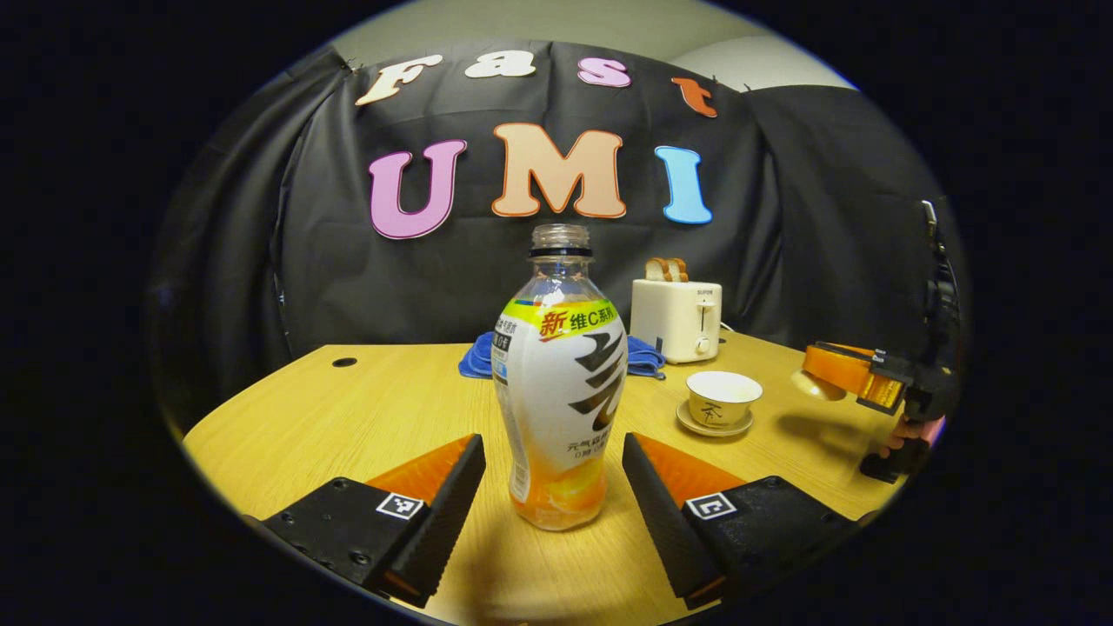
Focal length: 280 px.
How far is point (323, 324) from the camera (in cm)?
61.4
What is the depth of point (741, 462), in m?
0.195
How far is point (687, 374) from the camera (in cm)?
45.6
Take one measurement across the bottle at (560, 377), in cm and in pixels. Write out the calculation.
Physical size: about 6.1 cm
Opposite edges: (493, 377), (624, 377)
Size in pixels = 624 - 493 = 131 px
